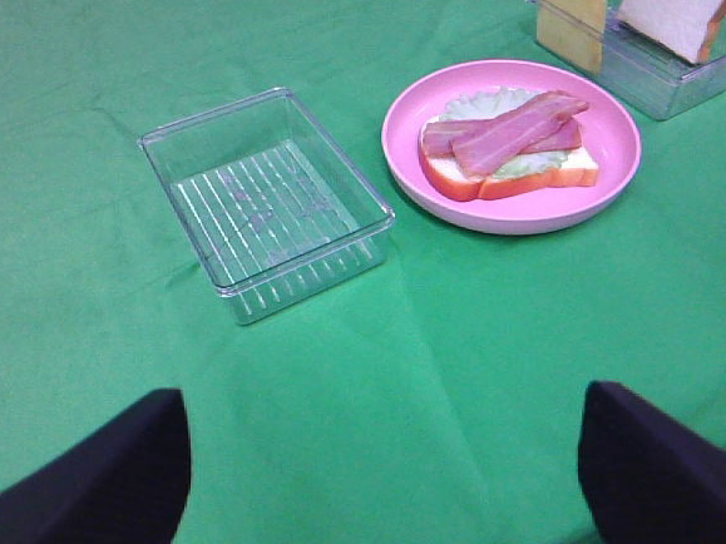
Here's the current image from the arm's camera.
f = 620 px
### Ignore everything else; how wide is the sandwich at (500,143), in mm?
About 135mm

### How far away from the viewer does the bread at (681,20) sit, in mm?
About 613mm

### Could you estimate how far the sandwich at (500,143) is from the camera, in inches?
About 19.9in

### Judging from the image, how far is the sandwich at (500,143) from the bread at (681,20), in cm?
About 26.4cm

